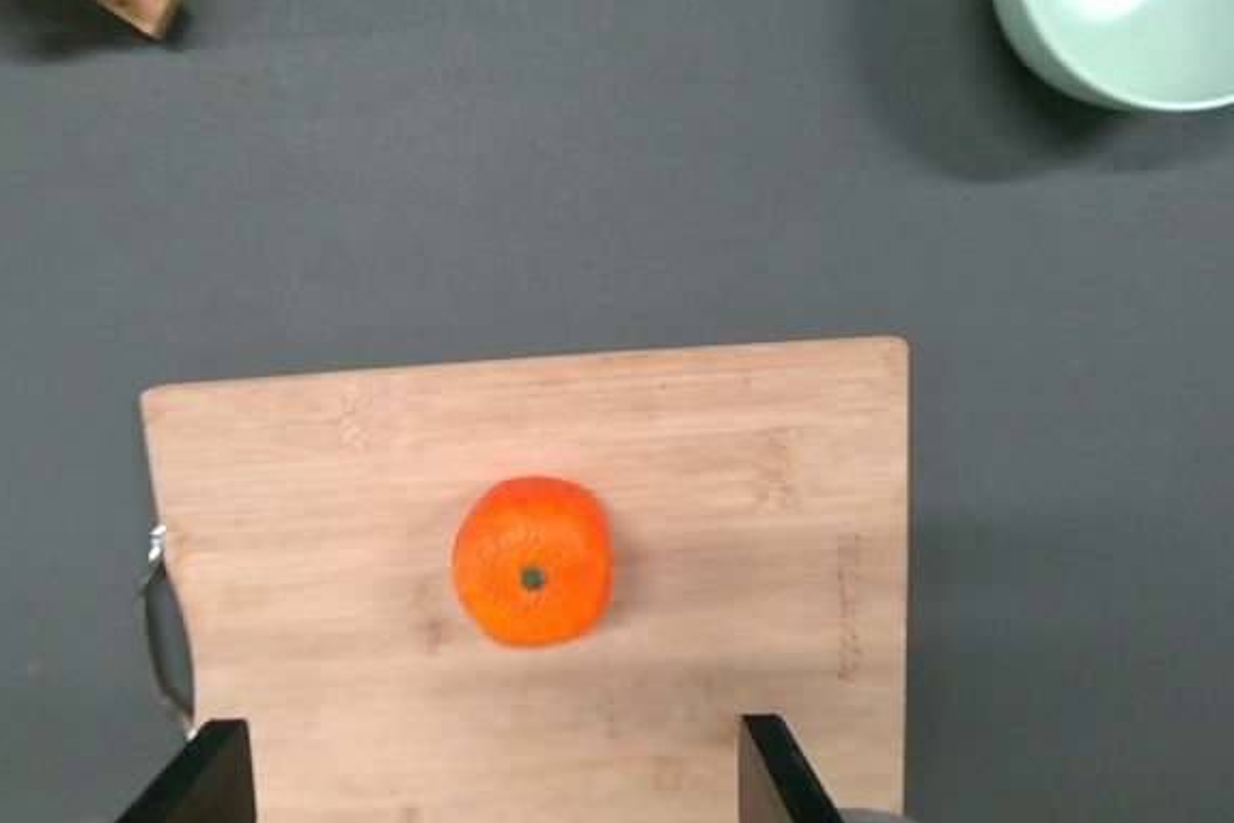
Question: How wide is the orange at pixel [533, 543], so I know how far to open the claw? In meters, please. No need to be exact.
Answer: 0.06 meters

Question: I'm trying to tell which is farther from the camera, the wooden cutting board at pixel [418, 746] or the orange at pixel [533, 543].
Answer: the wooden cutting board

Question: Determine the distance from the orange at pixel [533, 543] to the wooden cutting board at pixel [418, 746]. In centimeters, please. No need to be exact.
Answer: 14 centimeters

